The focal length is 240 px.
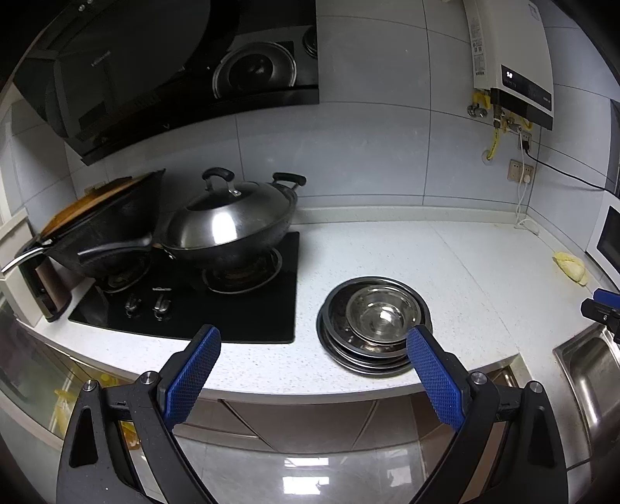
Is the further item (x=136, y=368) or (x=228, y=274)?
(x=228, y=274)

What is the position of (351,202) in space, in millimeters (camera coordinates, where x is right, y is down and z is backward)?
(130, -190, -748)

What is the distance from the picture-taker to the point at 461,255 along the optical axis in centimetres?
58.3

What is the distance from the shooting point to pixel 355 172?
690mm

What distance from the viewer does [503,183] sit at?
2.205 ft

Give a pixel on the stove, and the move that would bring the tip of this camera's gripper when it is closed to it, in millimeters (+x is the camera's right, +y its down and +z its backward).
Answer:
[217,306], offset (-197, 61, -342)

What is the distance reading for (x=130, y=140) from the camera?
0.53 meters

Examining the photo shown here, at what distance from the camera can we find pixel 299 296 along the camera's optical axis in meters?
0.50

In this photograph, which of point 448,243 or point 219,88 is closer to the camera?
point 219,88

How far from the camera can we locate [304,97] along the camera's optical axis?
1.660 ft

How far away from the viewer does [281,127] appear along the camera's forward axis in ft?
2.00

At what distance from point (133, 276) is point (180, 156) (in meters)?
0.40

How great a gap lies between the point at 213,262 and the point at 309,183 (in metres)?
0.42

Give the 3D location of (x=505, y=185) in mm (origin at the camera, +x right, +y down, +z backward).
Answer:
(768, -302, -675)

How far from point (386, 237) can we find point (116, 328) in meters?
0.77

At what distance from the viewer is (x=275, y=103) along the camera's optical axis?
520mm

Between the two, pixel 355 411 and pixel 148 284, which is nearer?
pixel 355 411

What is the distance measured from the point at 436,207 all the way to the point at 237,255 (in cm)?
68.1
